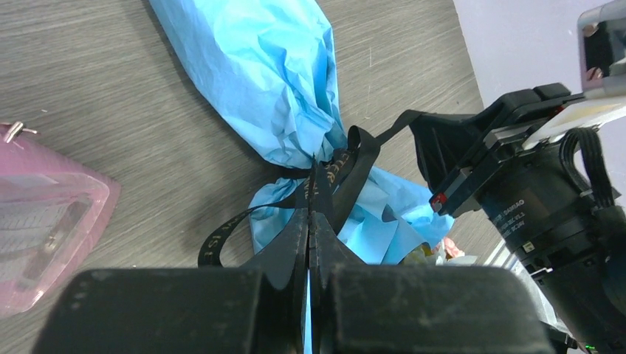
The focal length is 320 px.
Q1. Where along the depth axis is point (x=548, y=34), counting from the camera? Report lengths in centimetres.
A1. 48.8

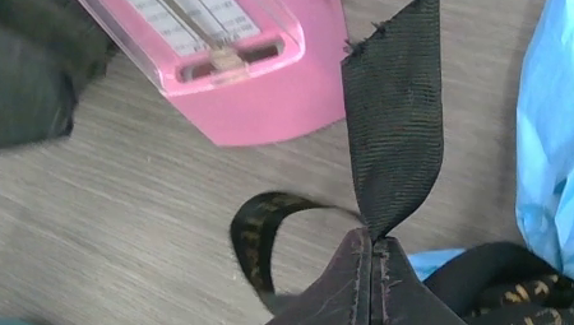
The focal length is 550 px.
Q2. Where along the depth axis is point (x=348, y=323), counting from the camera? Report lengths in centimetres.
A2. 8.6

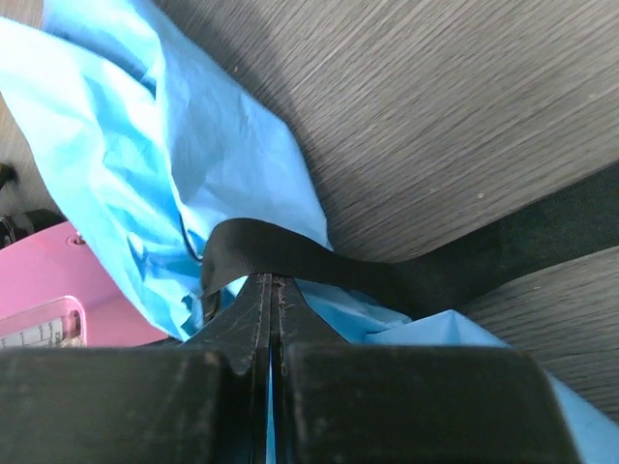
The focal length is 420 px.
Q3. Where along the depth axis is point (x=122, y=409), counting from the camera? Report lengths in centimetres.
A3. 3.1

